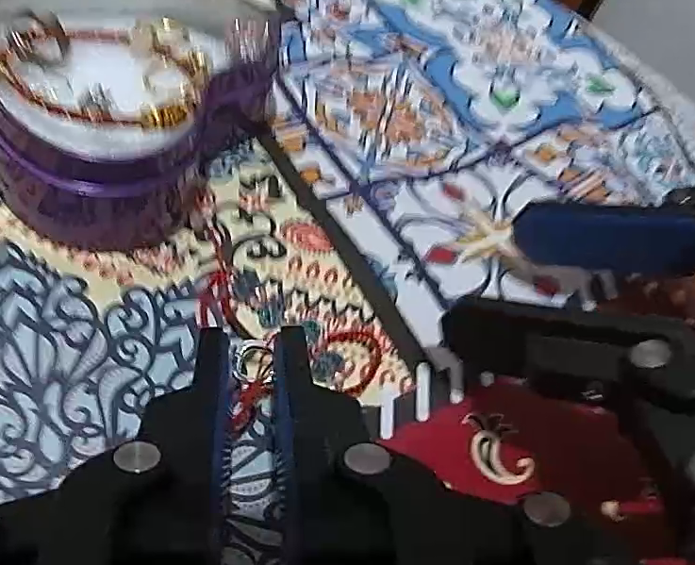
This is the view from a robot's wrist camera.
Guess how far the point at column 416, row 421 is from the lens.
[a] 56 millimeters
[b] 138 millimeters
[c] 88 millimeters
b
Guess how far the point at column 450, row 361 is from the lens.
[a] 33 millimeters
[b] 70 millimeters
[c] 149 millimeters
c
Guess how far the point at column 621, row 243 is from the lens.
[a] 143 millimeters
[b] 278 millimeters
a
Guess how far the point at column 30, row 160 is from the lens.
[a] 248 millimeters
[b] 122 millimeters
b
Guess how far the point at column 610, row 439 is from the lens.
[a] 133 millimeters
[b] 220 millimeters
a
